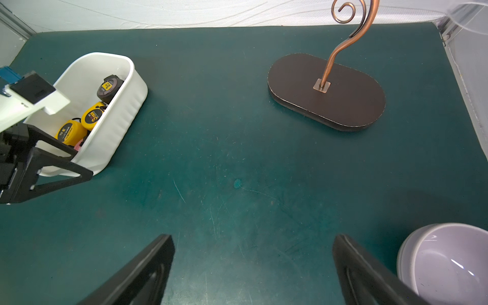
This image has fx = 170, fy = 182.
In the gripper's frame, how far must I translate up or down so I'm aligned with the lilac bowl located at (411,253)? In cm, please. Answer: 8.8 centimeters down
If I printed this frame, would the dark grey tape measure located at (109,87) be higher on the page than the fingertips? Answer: yes
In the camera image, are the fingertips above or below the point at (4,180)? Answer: below
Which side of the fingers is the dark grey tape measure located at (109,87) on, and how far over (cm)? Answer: 28.9 centimeters to the left
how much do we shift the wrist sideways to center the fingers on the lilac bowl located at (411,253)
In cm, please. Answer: 17.2 centimeters to the right
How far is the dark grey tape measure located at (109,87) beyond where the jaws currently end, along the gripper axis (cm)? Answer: 29.8 centimeters
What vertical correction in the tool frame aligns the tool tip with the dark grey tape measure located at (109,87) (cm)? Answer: 3.6 centimeters up
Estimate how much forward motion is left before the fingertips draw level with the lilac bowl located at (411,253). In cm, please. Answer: 5.5 centimeters
